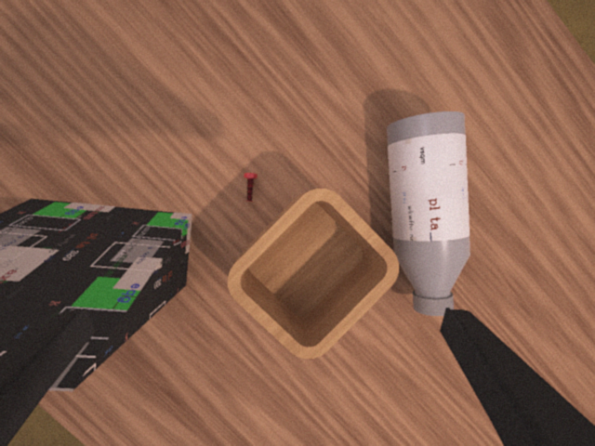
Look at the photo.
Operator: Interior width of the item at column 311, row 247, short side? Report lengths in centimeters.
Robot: ~7 cm.
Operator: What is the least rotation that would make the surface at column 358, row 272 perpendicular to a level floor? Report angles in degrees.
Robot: ~0 degrees.
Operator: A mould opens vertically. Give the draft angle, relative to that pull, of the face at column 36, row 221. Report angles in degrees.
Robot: ~23 degrees.
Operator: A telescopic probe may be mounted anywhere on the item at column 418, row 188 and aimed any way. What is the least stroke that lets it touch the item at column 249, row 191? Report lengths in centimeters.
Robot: ~11 cm.
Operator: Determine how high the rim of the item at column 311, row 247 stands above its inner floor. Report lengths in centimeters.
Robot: ~6 cm.
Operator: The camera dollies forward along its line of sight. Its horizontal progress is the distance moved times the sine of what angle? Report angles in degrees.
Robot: ~6 degrees.
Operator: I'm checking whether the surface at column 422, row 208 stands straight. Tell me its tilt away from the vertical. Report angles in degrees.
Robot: ~54 degrees.
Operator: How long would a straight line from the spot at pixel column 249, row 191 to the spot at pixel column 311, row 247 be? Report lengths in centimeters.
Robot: ~7 cm.
